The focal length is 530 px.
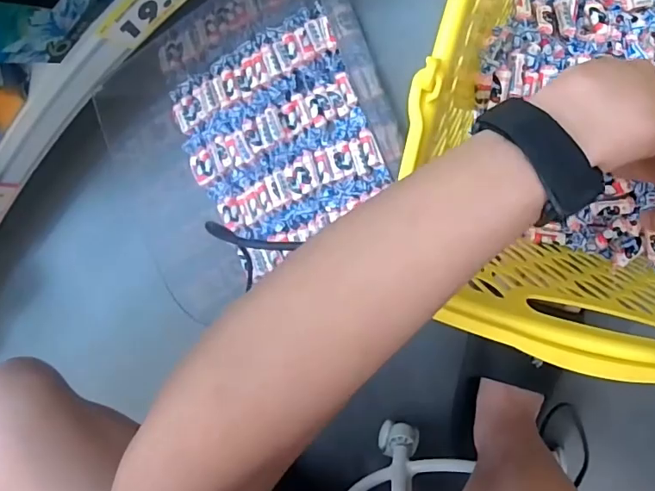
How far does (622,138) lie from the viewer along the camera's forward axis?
0.210m

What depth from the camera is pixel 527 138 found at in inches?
8.27

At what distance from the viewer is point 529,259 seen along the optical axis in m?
0.400

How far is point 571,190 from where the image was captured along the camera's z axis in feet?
0.662

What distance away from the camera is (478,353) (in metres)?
0.520

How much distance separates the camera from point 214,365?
19.2 cm

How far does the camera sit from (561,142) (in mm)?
207

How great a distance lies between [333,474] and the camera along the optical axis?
0.669 meters

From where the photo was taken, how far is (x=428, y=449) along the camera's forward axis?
61.7 centimetres
